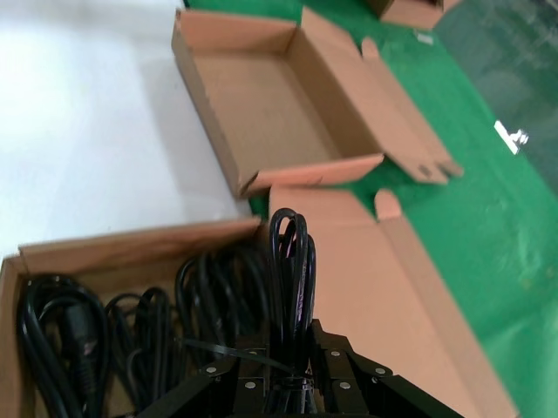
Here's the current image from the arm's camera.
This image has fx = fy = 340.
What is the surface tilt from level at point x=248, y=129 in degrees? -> ~2 deg
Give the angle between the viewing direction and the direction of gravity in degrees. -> ~38 deg
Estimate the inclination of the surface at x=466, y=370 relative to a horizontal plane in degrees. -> ~3 deg
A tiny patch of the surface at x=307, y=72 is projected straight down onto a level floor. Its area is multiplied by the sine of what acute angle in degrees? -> ~9 deg
